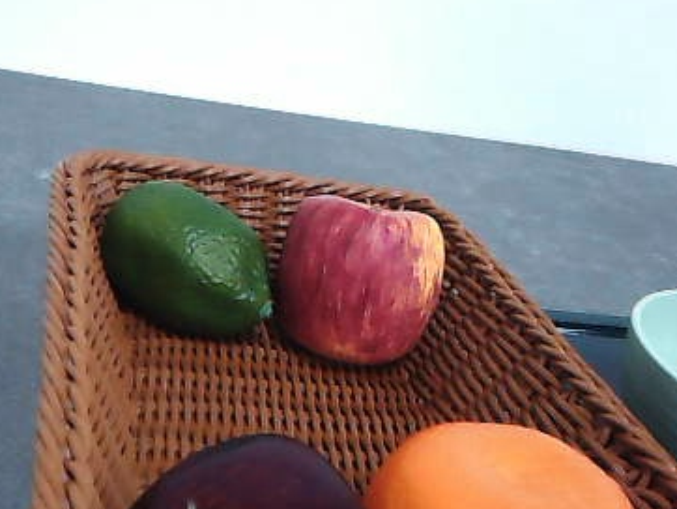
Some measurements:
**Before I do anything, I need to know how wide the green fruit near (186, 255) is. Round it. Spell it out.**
Six centimetres.

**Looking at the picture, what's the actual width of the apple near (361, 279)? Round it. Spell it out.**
Seven centimetres.

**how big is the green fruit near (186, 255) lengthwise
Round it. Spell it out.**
Eight centimetres.

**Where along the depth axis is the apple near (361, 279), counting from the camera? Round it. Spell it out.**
Thirty-four centimetres.

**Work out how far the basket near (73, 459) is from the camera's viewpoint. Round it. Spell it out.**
Twenty-two centimetres.

